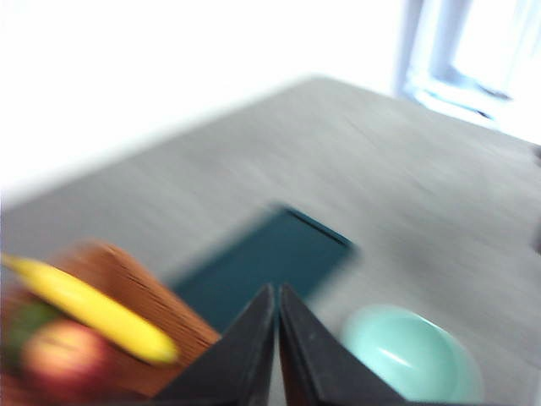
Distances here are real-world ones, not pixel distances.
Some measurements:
Distance, the spot at <336, 170> to the spot at <483, 151>? Roughly is fine.
Answer:
~36 centimetres
Distance, the spot at <414, 386> to the spot at <136, 257>? Roughly is fine.
Answer:
~40 centimetres
Distance, the spot at <73, 199> to the spot at <290, 130>? Roughly is fine.
Answer:
~47 centimetres
Can you tell me which is farther away, the spot at <136, 257> or the spot at <290, 130>?
Answer:
Looks like the spot at <290, 130>.
Camera-wise, the spot at <414, 386> or the spot at <73, 199>, which is closer?
Answer:
The spot at <414, 386> sits closer.
How far off is the spot at <336, 170> from whoever took this picture? Roughly is fine.
Answer:
Somewhere near 77 centimetres.
Which is nearer to the camera, would you say: the spot at <372, 244> or the spot at <483, 151>?
Answer:
That would be the spot at <372, 244>.
